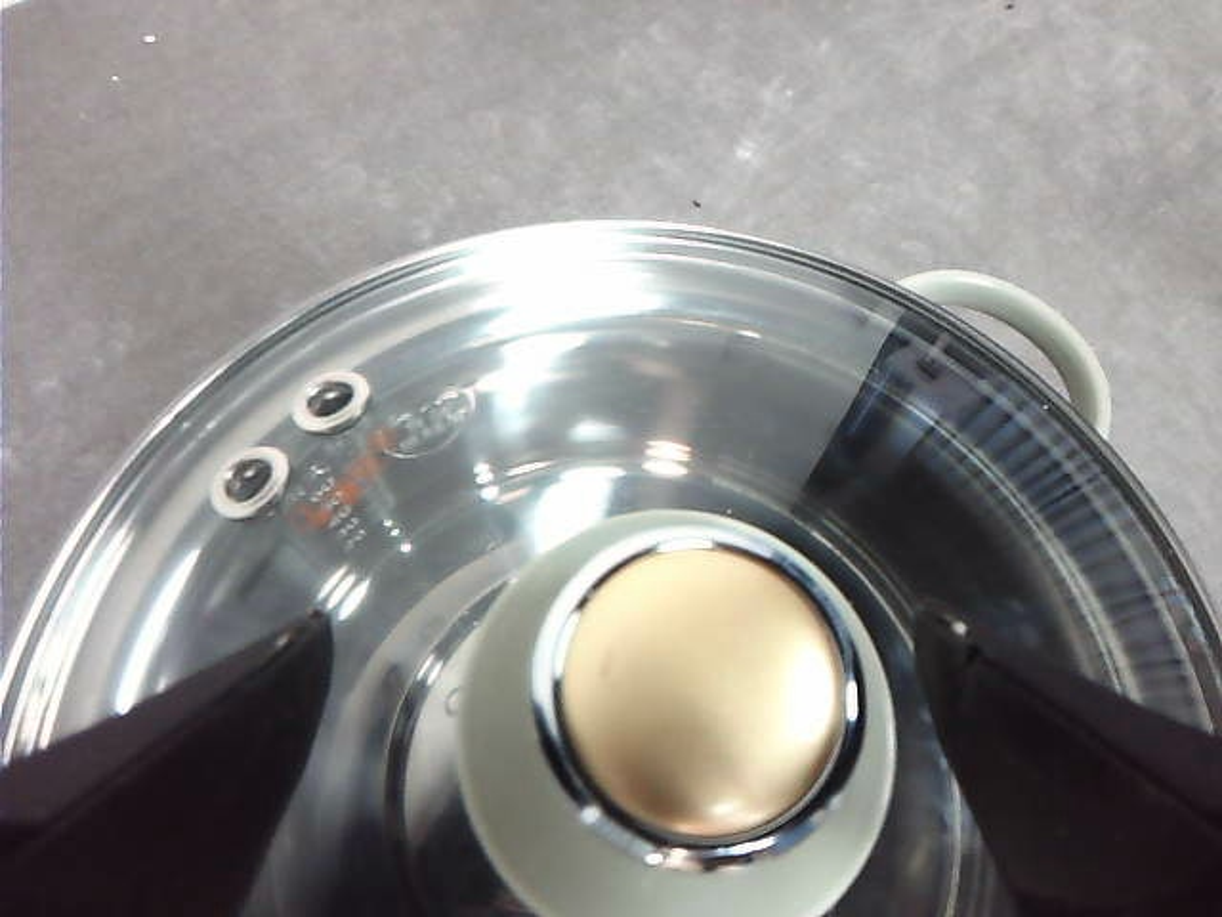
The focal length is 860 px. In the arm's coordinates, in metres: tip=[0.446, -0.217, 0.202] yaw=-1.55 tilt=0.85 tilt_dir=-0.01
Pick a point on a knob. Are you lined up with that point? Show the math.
Knob: pixel (701, 692)
Spot straight below the gripper: (624, 635)
Gap right in the image ~ 0.011 m
Gap up in the image ~ -0.011 m
Image right, in the arm's axes = (cos(yaw), sin(yaw)) = (cos(-1.55), sin(-1.55)) = (0.021, -1.000)
Image up, in the arm's axes = (-sin(yaw), cos(yaw)) = (1.000, 0.021)
Move = gap right * image right + gap up * image up = 0.011 * (0.021, -1.000) + (-0.011) * (1.000, 0.021) = (-0.011, -0.011) m
Target = tip + move = (0.446, -0.217) + (-0.011, -0.011) = (0.435, -0.228) m
Length of the move = sqrt((-0.011)**2 + (-0.011)**2) = 0.016 m
Lined up (within 0.02 m)? 0.016 < 0.02, so yes
